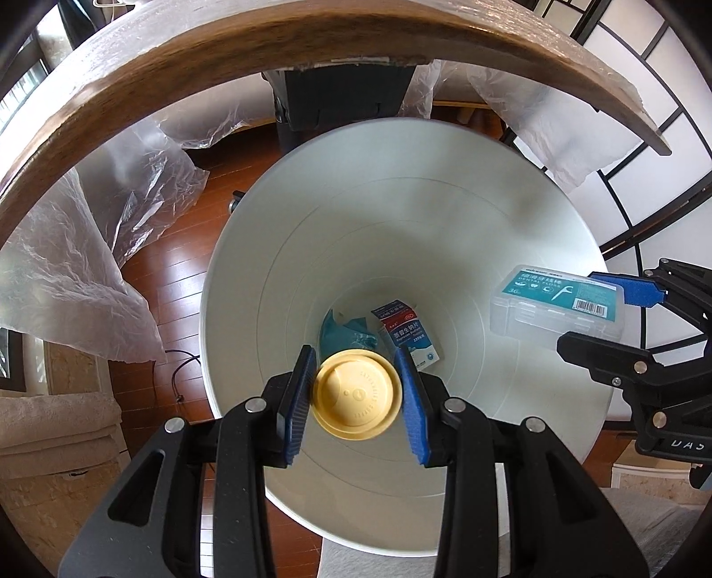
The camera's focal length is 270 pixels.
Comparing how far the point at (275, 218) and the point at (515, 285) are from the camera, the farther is the point at (275, 218).
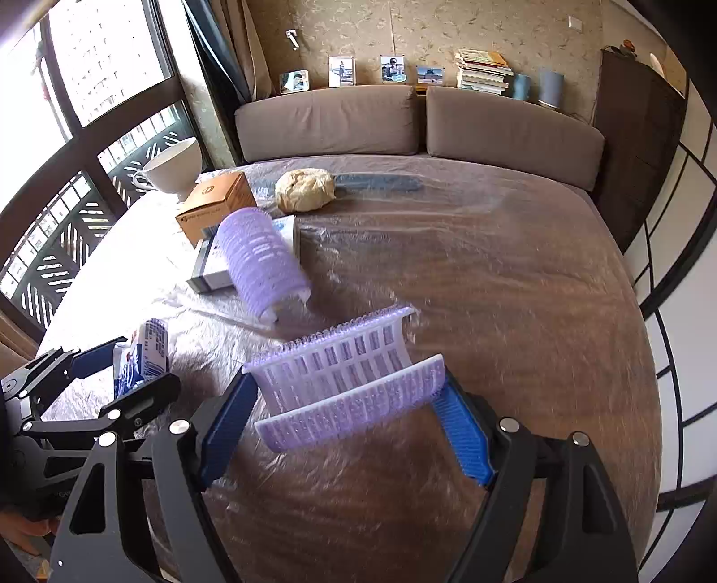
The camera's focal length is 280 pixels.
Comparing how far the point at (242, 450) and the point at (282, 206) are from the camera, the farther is the point at (282, 206).
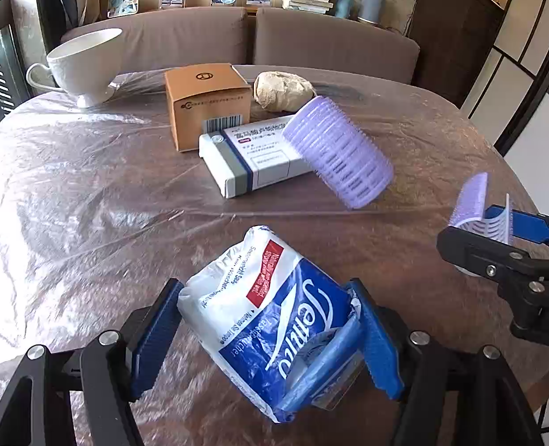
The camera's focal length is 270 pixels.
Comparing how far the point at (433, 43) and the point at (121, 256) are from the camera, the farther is the point at (433, 43).
